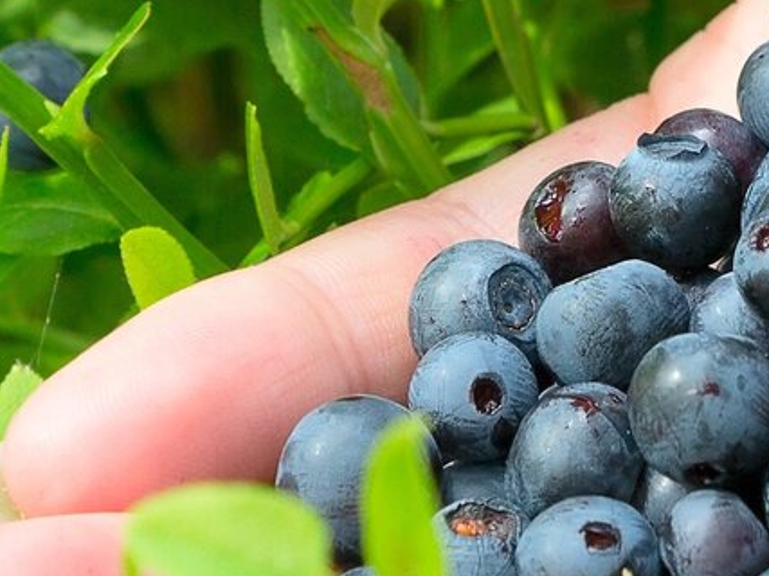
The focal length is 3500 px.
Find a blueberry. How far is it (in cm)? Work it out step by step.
Location: (339, 463)
Edge pixels: (332, 558), (359, 398)
Span in the image = √((359 - 332)² + (558 - 398)²) = 162 px
Actual span ≈ 1.1 cm
Depth = focal length × actual span / span in the image = 3500 × 1.1 / 162 = 23.8 cm
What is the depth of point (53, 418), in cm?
22.8
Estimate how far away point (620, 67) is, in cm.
31.8
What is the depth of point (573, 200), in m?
0.26
